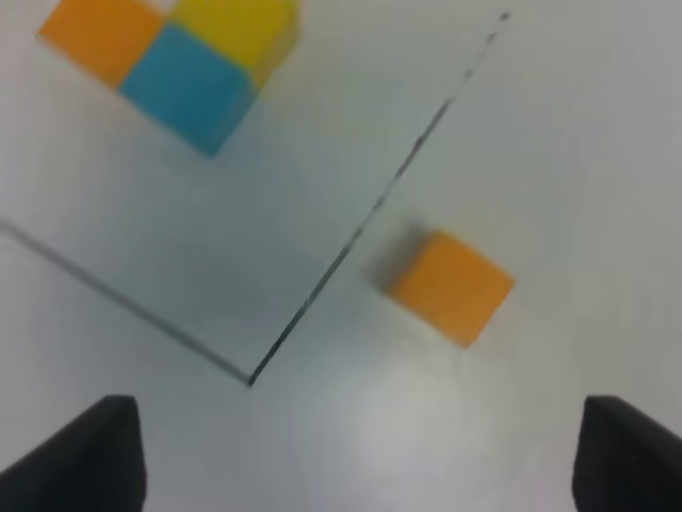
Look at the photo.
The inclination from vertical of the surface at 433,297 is 85 degrees.
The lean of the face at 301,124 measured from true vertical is 90 degrees.
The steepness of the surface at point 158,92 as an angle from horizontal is 10 degrees.
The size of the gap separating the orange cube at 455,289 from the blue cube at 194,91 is 4 inches.
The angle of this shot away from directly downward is 1 degree.
